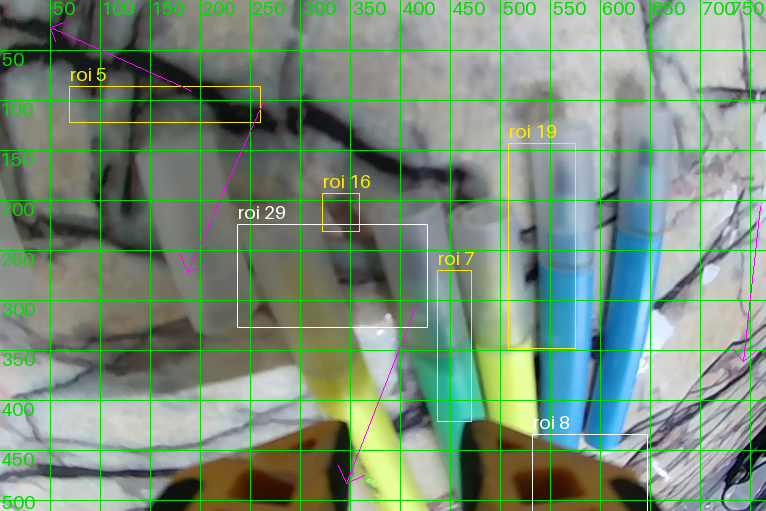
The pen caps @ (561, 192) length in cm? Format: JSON {"estimate_cm": 3.7}
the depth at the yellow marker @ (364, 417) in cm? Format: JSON {"estimate_cm": 10.2}
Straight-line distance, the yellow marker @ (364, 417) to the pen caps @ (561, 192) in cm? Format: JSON {"estimate_cm": 7.1}
